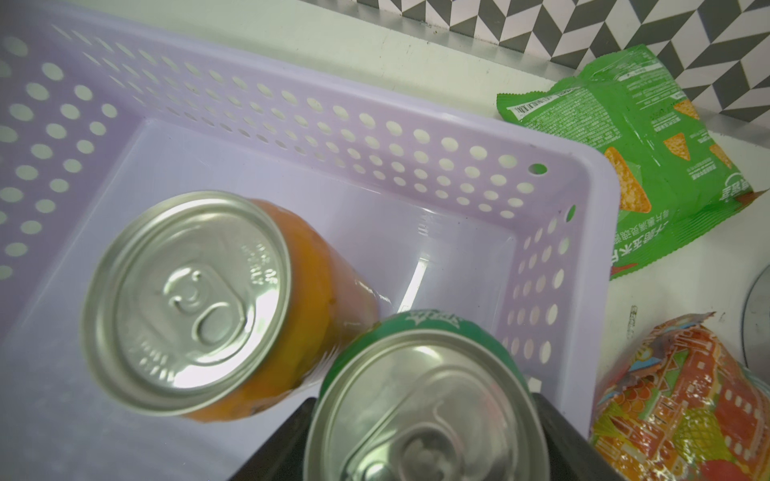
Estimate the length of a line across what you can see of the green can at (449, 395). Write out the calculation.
Actual size: about 5.3 cm
Edges: (319, 395), (531, 395)
Apparent size = 531 - 319 = 212 px
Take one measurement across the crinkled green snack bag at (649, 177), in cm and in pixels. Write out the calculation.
Actual size: about 13.6 cm
Edges: (579, 74), (692, 240)
Apparent size = sqrt((692 - 579)^2 + (240 - 74)^2) = 201 px
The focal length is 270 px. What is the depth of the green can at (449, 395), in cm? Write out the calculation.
Depth = focal length * actual size / apparent size = 270 * 5.3 / 212 = 6.8 cm
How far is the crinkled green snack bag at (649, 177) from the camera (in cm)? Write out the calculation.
Depth = focal length * actual size / apparent size = 270 * 13.6 / 201 = 18.3 cm
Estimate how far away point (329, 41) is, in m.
0.248
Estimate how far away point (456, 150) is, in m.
0.141
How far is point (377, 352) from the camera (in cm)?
6.9
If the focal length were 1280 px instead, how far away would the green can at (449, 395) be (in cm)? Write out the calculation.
Depth = focal length * actual size / apparent size = 1280 * 5.3 / 212 = 32.0 cm
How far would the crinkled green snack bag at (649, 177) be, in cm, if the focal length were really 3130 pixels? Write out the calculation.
Depth = focal length * actual size / apparent size = 3130 * 13.6 / 201 = 211.8 cm
